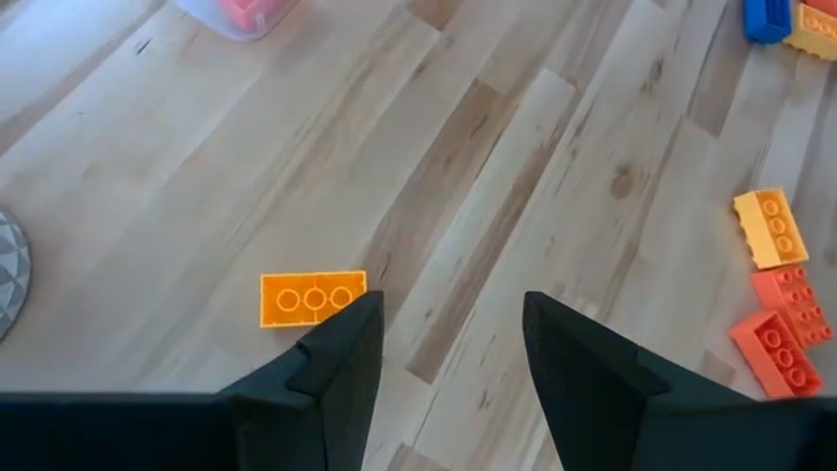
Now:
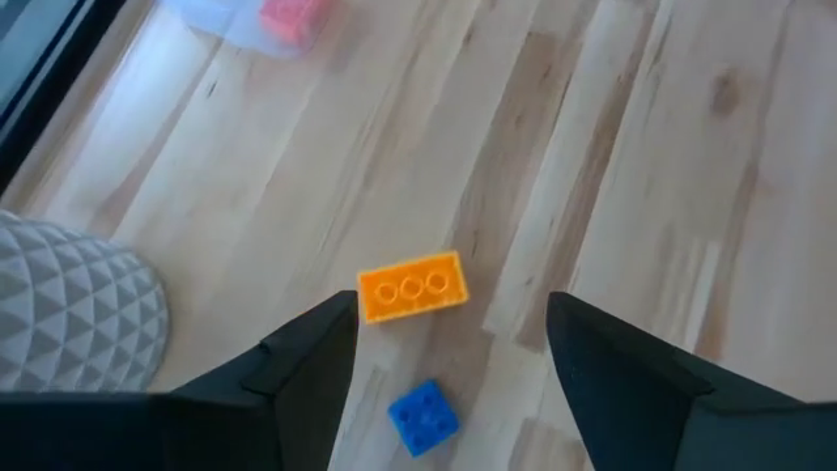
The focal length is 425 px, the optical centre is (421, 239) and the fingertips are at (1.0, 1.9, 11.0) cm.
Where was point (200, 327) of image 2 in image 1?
[67, 302]
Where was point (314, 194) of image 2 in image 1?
[233, 184]
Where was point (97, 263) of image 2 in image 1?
out of view
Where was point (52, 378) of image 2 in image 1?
out of view
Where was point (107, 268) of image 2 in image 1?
out of view
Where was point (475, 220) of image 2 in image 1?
[390, 244]
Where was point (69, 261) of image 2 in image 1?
out of view
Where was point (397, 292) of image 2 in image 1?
[299, 300]
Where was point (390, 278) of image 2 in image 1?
[295, 285]
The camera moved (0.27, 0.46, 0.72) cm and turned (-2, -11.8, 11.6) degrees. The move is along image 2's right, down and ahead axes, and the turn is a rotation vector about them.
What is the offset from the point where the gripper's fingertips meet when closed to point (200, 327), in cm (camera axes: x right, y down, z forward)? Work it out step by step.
Same point in image 1: (67, 302)
Lens distortion: small, but the parallax is too slight for a reliable depth
Estimated depth ≈ 27.7 cm
Right of the camera = (x - centre x) * depth / focal length = (200 - 421) * 27.7 / 425 = -14.4 cm
Down from the camera = (y - centre y) * depth / focal length = (327 - 239) * 27.7 / 425 = 5.7 cm
From the fingertips = (right, down, depth) - fingertips = (-14.4, 5.7, 27.7) - (1.0, 1.9, 11.0) = (-15.4, 3.8, 16.7) cm
Between the fingers? no
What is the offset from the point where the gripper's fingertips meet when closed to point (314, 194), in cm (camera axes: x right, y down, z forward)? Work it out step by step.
Same point in image 1: (233, 184)
Lens distortion: small
Corrected for the turn = (233, 184) rotated by (2, 11.8, -11.6) degrees = (321, 201)
Parallax in x = 321 - 314 = 7 px, too small to triangulate
Estimated depth ≈ 29.6 cm
Right of the camera = (x - centre x) * depth / focal length = (314 - 421) * 29.6 / 425 = -7.5 cm
Down from the camera = (y - centre y) * depth / focal length = (194 - 239) * 29.6 / 425 = -3.1 cm
From the fingertips = (right, down, depth) - fingertips = (-7.5, -3.1, 29.6) - (1.0, 1.9, 11.0) = (-8.5, -5.0, 18.6) cm
Between the fingers? no
